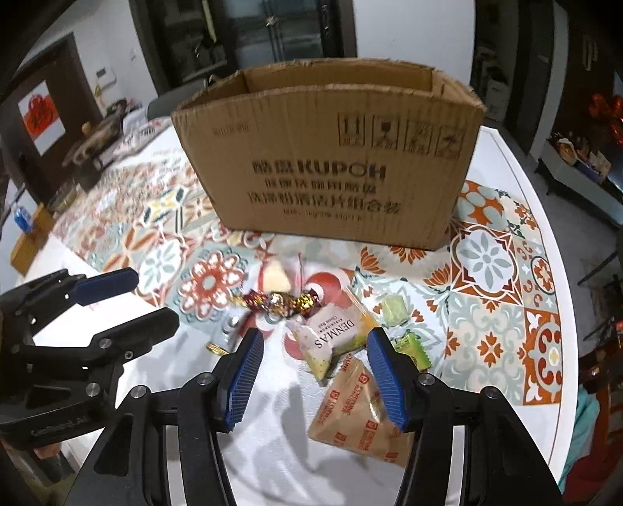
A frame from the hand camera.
In this image, the depth of the surface at (315, 239) is roughly 0.241 m.
In this image, the depth of the surface at (284, 389) is roughly 0.165 m.
In this image, the depth of the surface at (460, 380) is roughly 0.149 m.
In this image, the depth of the surface at (118, 276) is roughly 0.129 m.
In this image, the depth of the surface at (241, 151) is roughly 0.162 m.
In this image, the depth of the surface at (230, 220) is roughly 0.245 m.
